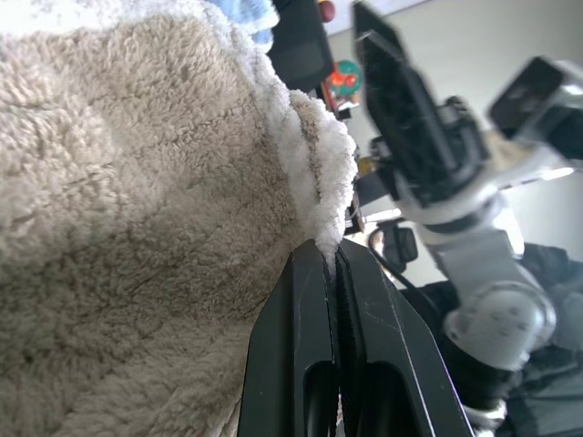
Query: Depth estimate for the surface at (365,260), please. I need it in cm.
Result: 8
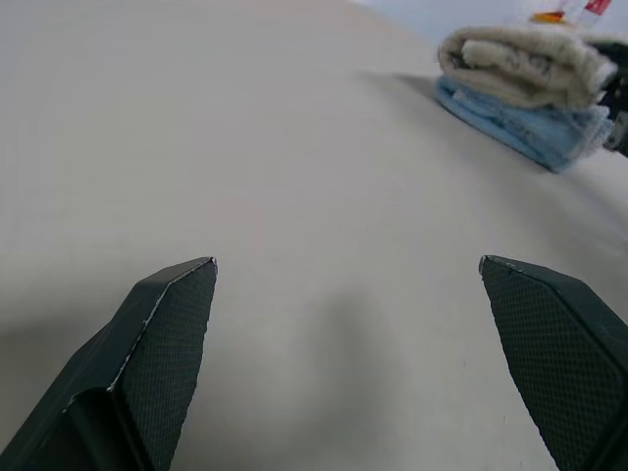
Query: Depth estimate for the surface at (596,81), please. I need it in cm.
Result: 29
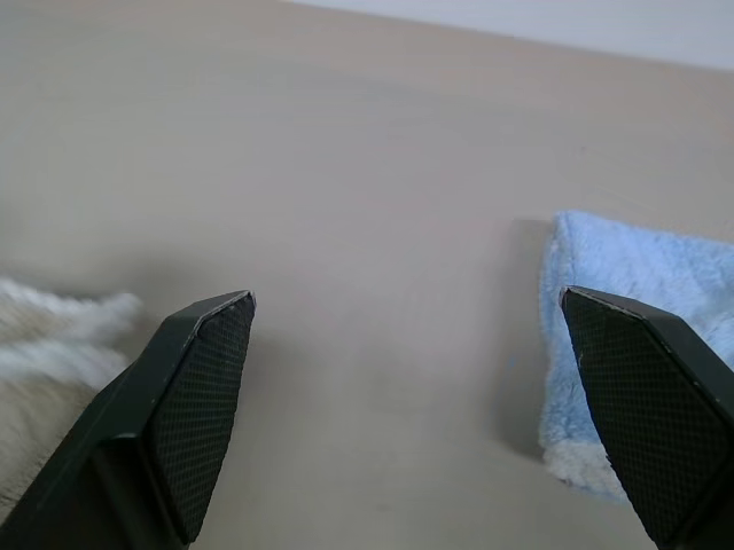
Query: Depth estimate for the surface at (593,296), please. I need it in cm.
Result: 9
